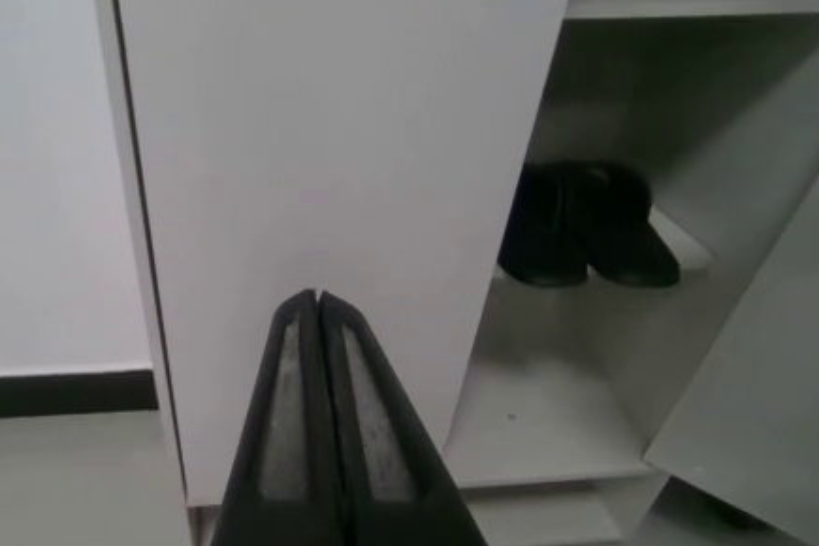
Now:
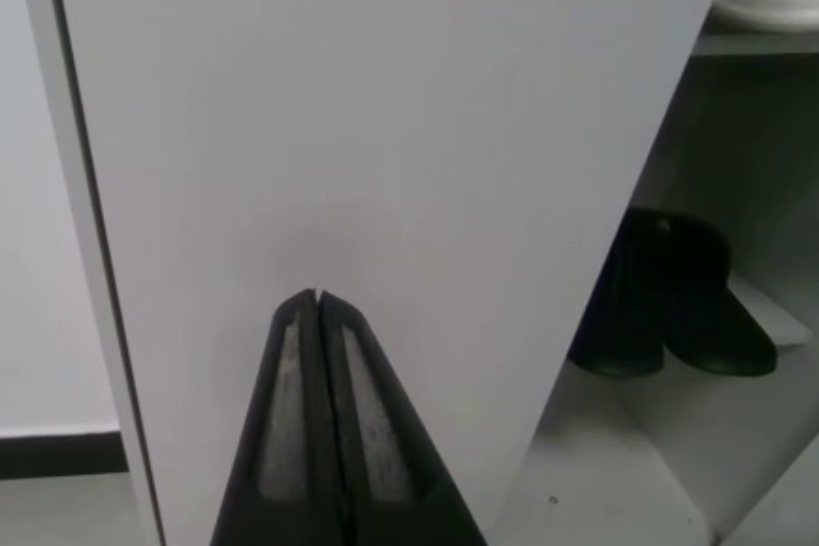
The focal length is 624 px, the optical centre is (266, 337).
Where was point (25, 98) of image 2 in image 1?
[60, 66]
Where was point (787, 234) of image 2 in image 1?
[696, 177]
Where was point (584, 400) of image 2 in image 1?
[540, 338]
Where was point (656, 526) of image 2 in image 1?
[597, 434]
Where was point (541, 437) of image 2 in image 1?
[503, 367]
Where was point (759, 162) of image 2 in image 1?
[676, 120]
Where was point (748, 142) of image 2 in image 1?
[668, 103]
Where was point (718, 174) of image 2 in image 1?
[647, 132]
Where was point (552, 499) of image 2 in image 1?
[510, 415]
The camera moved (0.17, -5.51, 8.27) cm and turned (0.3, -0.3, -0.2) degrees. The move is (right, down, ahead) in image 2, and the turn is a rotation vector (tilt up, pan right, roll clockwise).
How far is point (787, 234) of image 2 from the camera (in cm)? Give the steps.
Same point in image 1: (696, 177)
Lens distortion: small
Without the rotation = (696, 177) rotated by (-0.3, 0.3, 0.2) degrees = (701, 181)
Shift in x = 701 − 787 = -86 px
Pixels from centre = 701 − 266 = 435 px
Depth = (focal length × move right − pixels from centre × move ahead) / shift = (624 × 0.17 − 435 × 8.27) / (-86) = (106.08 − 3597.45) / (-86) = -3491.37 / (-86) = 40.6 cm
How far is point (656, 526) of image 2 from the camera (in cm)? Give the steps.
Same point in image 1: (597, 434)
Lens distortion: small
Without the rotation = (597, 434) rotated by (-0.3, 0.3, 0.2) degrees = (601, 439)
Shift in y = 439 − 526 = -87 px
Pixels from centre = 439 − 337 = 102 px
Depth = (focal length × move down − pixels from centre × move ahead) / shift = (624 × (-5.51) − 102 × 8.27) / (-87) = (-3438.24 − 843.54) / (-87) = -4281.78 / (-87) = 49.2 cm
